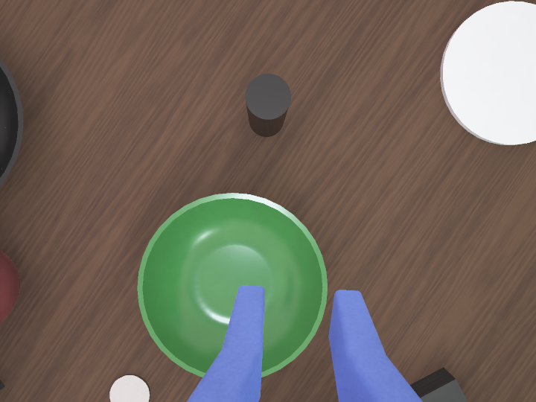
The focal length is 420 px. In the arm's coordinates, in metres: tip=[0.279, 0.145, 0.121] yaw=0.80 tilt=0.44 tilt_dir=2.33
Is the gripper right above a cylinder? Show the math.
Cylinder: at (267, 103)
Going straight down, the gripper lands at: (277, 247)
Error right in the image ≈ -0.012 m
Error up in the image ≈ 0.078 m
Image right, in the arm's axes = (cos(yaw), sin(yaw)) = (cos(0.80), sin(0.80)) = (0.697, 0.717)
Image up, in the arm's axes = (-sin(yaw), cos(yaw)) = (-0.717, 0.697)
Move = error right × image right + error up × image up = -0.012 × (0.697, 0.717) + 0.078 × (-0.717, 0.697) = (-0.064, 0.046) m
Goal = tip + move = (0.279, 0.145) + (-0.064, 0.046) = (0.215, 0.191) m
Distance to move = √((-0.064)² + 0.046²) = 0.079 m
Lined up (within 0.02 m)? 0.079 ≥ 0.02, so no
